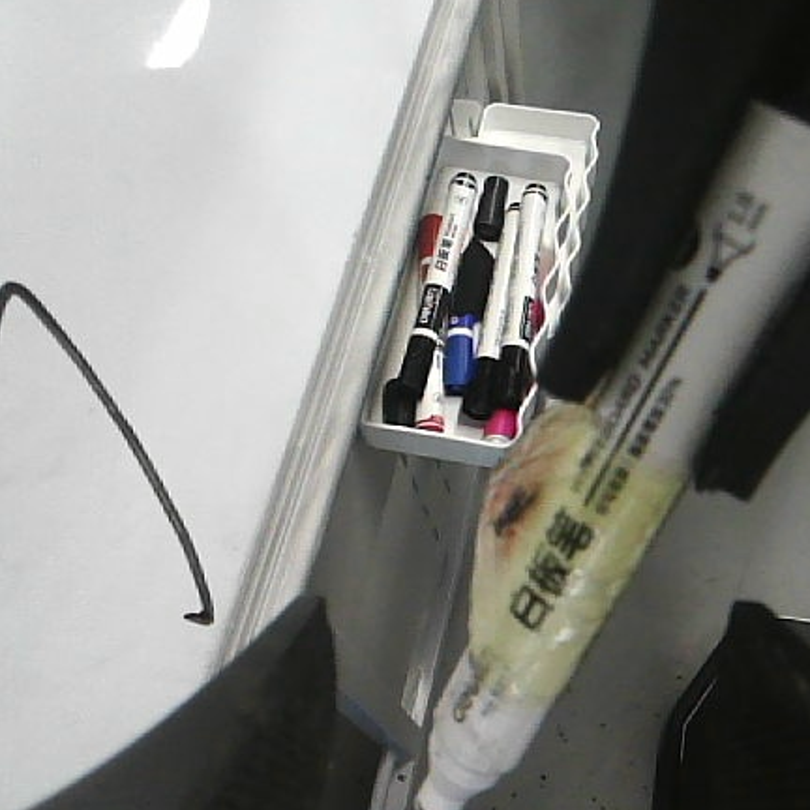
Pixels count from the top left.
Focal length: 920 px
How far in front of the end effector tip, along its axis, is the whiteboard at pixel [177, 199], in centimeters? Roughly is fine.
Around 19 centimeters to go.
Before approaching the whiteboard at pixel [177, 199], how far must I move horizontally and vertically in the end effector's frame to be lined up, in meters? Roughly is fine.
Aligning the claw with the whiteboard at pixel [177, 199] in gripper coordinates takes 0.10 meters left and 0.03 meters up.
